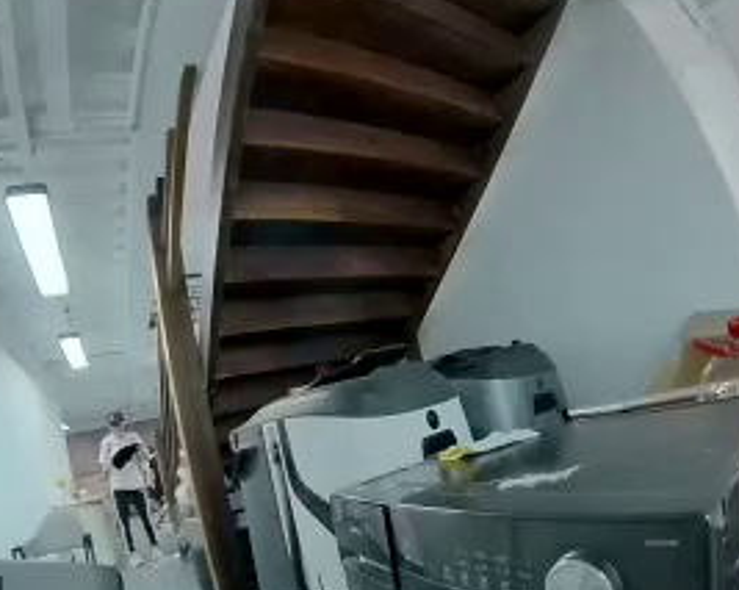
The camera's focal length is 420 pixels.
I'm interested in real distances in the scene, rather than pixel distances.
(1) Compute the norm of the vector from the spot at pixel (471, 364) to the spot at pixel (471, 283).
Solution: About 2.2 feet
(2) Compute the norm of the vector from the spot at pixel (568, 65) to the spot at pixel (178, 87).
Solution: About 5.0 feet
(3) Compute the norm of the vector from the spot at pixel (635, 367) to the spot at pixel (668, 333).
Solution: About 0.6 feet
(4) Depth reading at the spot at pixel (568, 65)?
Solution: About 5.3 feet
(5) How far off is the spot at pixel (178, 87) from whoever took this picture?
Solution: About 5.1 feet
